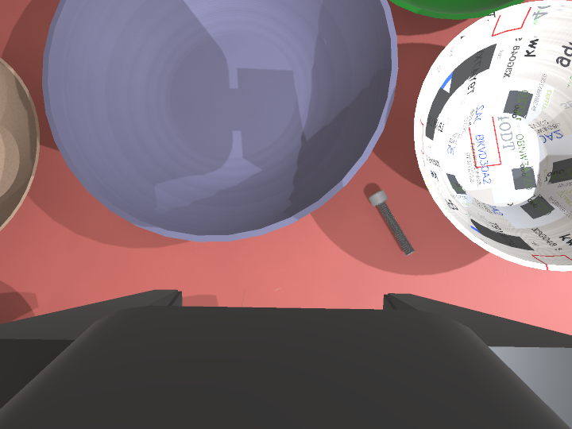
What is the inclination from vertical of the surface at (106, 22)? 37 degrees
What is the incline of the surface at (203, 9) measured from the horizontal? 34 degrees
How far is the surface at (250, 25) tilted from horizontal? 7 degrees
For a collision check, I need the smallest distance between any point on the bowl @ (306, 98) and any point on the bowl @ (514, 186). 0.013 m
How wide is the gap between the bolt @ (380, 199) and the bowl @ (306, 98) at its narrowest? 0.031 m
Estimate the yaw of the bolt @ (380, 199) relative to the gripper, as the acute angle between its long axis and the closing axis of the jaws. 60 degrees
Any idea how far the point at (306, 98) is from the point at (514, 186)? 0.126 m
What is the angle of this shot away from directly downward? 7 degrees
